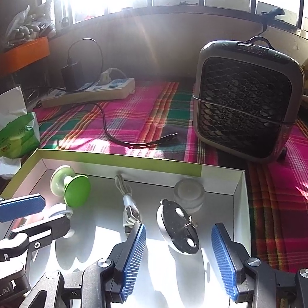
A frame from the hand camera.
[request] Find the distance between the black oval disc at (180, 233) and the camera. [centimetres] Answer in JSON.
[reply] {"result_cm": 12.2}
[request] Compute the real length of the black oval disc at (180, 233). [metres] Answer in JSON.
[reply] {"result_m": 0.046}
